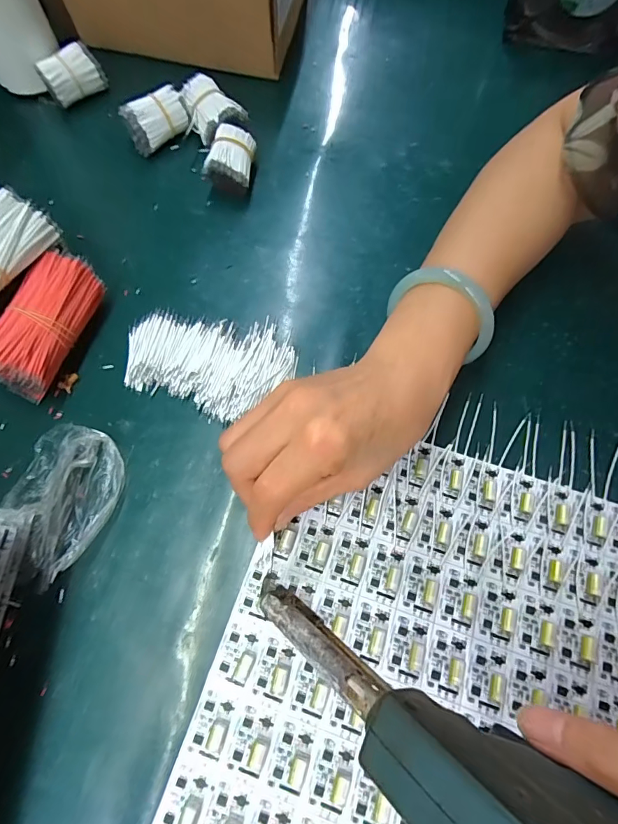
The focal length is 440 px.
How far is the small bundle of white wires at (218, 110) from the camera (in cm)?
38.0
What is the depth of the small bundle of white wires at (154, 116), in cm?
37.5
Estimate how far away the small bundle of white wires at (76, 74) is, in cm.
38.7
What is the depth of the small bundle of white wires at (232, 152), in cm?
36.2
